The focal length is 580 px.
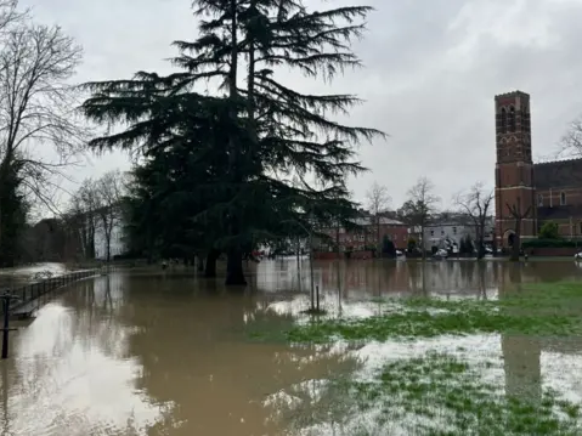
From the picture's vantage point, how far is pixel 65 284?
31.5 meters

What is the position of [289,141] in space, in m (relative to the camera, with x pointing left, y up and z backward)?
(0.06, 3.48, -26.61)

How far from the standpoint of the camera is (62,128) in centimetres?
2643

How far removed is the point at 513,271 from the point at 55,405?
126ft

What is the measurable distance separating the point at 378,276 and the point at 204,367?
1155 inches

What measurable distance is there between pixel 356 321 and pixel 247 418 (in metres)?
8.42

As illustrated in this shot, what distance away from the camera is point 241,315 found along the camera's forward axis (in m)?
17.0

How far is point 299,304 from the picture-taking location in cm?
1993

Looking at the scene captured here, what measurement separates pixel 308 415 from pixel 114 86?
75.9 ft

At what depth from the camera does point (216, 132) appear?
2638cm

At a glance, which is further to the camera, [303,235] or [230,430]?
[303,235]

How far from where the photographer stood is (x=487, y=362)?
9.54m

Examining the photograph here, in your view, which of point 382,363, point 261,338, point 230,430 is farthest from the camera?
point 261,338

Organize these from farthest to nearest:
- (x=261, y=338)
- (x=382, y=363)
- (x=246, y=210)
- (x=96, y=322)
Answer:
(x=246, y=210), (x=96, y=322), (x=261, y=338), (x=382, y=363)

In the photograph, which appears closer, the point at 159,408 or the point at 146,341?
the point at 159,408

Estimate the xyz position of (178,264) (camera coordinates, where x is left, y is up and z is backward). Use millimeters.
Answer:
(11715, -4780, -60395)

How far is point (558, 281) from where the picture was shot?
29.3m

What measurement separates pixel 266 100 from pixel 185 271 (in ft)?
78.2

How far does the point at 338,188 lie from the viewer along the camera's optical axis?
86.7 feet

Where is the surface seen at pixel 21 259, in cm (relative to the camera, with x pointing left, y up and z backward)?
(2970, -454, -6386)

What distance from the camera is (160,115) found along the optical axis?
25.9m

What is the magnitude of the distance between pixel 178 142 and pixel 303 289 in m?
9.12
